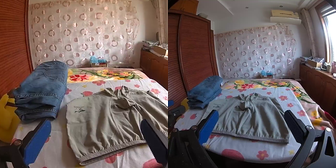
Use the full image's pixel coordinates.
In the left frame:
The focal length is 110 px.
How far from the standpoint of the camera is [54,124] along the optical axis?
302 millimetres

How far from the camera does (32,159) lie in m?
0.06

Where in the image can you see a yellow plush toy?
(3,116)

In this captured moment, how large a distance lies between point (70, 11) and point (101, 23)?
0.65m

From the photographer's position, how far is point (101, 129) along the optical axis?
0.27m

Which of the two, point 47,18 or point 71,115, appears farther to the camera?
point 47,18

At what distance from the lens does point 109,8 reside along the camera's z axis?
1629 mm

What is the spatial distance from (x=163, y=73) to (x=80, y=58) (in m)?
1.53

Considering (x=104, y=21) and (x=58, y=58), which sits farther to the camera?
(x=58, y=58)

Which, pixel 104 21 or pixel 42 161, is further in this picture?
pixel 104 21

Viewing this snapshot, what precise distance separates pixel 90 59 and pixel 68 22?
33.36 inches

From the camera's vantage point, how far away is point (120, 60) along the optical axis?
205.1 cm

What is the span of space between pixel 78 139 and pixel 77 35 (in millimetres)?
1938

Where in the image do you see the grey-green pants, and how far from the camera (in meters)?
(115, 121), 0.295 meters

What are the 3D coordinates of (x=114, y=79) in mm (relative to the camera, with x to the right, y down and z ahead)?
(350, -53, 1187)

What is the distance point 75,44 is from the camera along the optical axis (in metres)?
1.95

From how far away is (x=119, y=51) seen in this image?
1.98m

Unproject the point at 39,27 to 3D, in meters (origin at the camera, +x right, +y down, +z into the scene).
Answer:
(-0.889, -1.087, 1.761)

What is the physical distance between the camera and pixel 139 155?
18.8cm
